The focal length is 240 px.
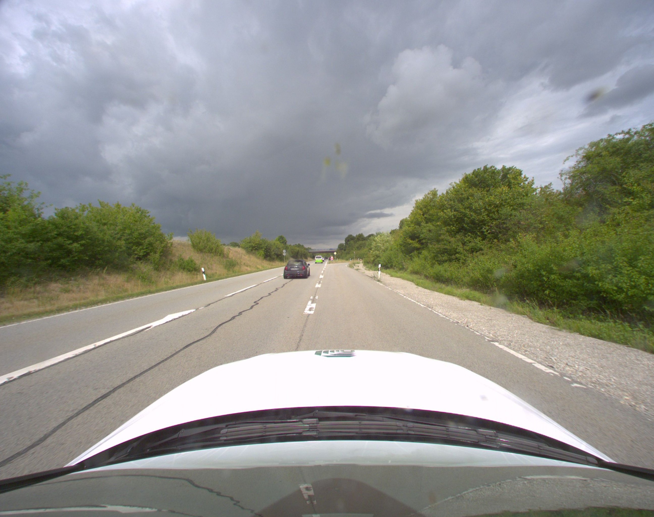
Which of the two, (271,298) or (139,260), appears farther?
(139,260)

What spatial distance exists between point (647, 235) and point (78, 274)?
2171 centimetres

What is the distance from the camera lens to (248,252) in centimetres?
4815

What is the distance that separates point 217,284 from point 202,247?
1757 centimetres

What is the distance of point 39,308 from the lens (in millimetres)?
8966

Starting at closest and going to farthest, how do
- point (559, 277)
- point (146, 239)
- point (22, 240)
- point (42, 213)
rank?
point (559, 277) < point (22, 240) < point (42, 213) < point (146, 239)

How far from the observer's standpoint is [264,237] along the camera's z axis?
53138 mm

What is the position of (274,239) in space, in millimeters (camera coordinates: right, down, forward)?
(-17980, -5429, 76880)

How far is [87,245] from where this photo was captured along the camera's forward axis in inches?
556

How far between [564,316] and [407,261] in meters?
15.1

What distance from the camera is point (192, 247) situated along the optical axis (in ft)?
97.2

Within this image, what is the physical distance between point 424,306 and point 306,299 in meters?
3.88

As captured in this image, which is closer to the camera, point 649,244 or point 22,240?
point 649,244

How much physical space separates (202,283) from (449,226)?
52.9ft

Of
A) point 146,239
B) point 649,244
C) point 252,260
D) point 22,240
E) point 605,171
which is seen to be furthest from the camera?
point 252,260

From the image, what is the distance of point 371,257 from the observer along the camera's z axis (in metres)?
38.9

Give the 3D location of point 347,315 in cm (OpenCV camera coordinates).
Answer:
(39, 144, 612)

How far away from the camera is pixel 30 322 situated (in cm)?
626

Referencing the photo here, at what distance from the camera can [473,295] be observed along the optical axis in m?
9.40

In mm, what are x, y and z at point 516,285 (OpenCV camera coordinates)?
(6602, 1007, 8755)

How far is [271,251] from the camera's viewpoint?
57883 mm

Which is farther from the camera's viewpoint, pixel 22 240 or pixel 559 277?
pixel 22 240

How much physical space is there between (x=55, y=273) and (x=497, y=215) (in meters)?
22.4
